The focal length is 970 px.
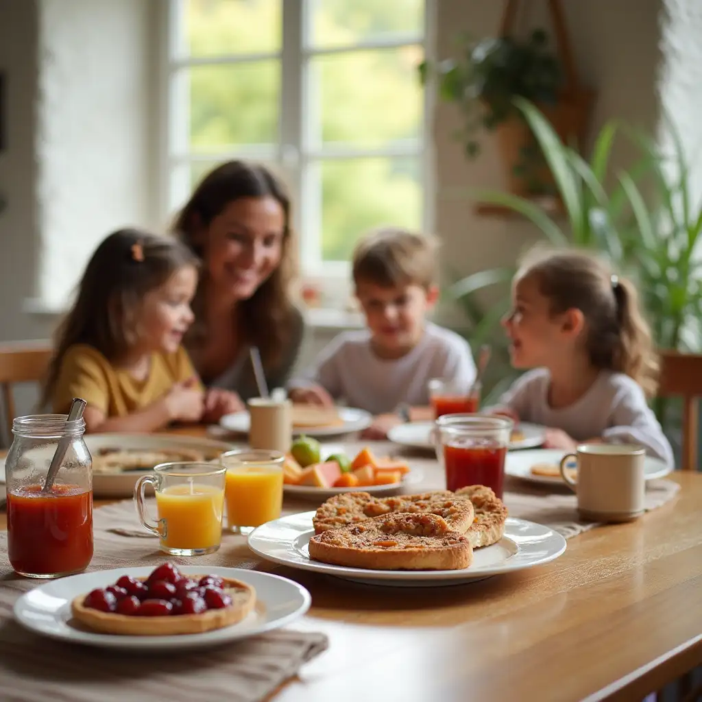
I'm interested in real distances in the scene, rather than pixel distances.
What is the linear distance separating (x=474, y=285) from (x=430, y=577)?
269 cm

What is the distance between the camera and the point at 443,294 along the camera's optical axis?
3.86 m

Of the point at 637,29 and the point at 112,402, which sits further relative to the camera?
the point at 637,29

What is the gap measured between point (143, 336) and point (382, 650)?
165cm

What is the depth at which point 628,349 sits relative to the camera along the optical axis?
225 cm

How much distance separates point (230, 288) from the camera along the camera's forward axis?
9.36 feet

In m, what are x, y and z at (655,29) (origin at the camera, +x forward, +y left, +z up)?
(3.55, -1.11, 1.18)

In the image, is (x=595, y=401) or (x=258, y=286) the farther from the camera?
(x=258, y=286)

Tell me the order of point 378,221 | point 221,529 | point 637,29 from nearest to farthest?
point 221,529 < point 637,29 < point 378,221

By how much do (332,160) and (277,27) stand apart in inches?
28.6

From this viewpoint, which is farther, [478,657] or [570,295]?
[570,295]

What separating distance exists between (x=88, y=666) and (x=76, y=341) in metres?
1.67

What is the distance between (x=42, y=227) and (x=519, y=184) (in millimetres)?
2428

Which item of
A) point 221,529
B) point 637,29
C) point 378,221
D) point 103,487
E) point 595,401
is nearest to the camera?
point 221,529

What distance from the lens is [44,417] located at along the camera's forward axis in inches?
47.1

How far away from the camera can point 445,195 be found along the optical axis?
402 centimetres

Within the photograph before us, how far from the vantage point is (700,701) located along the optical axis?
2334mm

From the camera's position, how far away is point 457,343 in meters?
2.97

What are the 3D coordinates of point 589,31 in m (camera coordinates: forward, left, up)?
(3.68, -0.90, 1.21)

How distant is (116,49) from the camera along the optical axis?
4992mm

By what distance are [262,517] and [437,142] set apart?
2.92 meters

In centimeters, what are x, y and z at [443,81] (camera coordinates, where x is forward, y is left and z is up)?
(374, -35, 104)

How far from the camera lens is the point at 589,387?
2.31 metres
